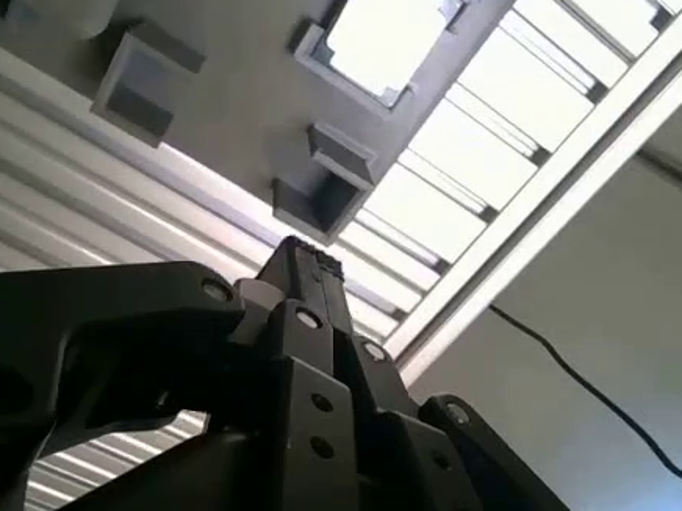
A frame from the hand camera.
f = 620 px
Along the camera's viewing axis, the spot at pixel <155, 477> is 7.1 cm out.
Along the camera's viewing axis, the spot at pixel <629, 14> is 31.3 cm out.
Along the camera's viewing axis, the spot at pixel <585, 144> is 33.9 cm out.
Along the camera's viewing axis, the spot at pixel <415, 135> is 32.2 cm out.
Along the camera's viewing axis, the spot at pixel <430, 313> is 38.0 cm out.
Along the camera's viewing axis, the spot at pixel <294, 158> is 32.0 cm out.
